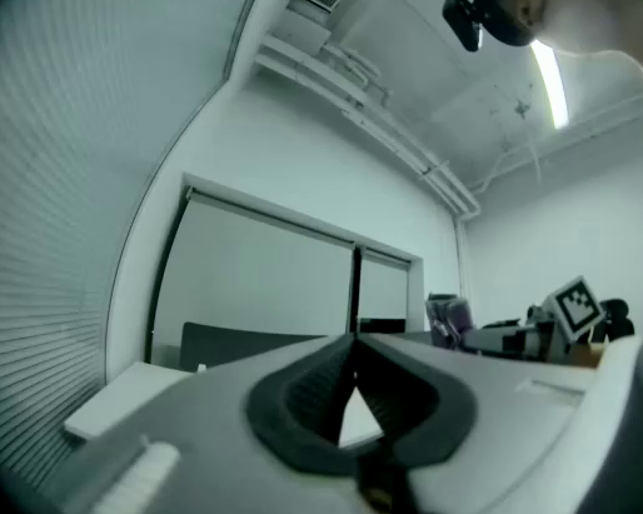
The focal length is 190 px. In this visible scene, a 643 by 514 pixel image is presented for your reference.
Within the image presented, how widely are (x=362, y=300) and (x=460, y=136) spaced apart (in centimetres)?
262.9

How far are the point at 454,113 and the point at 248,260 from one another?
9.322 feet

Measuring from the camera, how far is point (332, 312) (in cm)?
142.9

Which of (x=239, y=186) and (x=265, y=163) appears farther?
(x=265, y=163)

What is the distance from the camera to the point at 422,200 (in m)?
2.163

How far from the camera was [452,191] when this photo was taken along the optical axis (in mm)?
2087

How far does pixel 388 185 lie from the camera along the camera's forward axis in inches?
72.84

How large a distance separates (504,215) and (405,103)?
2.209 metres

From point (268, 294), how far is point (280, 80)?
6.493 feet

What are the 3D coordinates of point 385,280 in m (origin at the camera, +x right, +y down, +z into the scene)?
(0.653, 0.250, 1.841)

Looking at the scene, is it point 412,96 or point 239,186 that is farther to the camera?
point 412,96

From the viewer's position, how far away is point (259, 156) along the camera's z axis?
1197 mm

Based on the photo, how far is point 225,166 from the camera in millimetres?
1073

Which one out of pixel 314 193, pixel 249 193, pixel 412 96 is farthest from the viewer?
pixel 412 96

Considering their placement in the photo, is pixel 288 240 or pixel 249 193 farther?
pixel 288 240

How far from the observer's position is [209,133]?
1.037 meters

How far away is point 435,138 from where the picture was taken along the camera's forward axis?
80.42 inches

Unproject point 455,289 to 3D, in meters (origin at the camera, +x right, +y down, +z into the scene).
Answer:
(1.820, 0.478, 2.180)

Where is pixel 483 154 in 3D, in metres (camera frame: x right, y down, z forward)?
(2.500, -1.596, 2.041)

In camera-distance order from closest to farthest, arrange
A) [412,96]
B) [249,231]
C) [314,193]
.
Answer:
[249,231] < [314,193] < [412,96]

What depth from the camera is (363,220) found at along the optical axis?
155.4 centimetres

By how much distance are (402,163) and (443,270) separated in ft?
4.941

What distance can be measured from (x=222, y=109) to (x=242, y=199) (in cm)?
70.0
